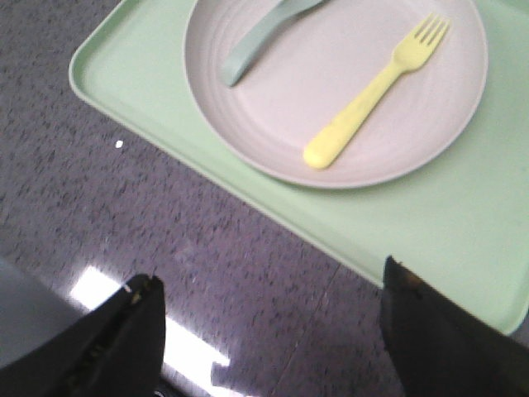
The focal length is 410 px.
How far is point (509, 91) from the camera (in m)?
0.324
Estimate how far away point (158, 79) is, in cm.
33.6
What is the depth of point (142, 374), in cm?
9.9
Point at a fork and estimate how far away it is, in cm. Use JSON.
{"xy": [416, 49], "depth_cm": 33.3}
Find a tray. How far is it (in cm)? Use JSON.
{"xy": [452, 219], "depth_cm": 29.0}
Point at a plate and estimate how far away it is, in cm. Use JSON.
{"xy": [312, 68], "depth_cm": 33.3}
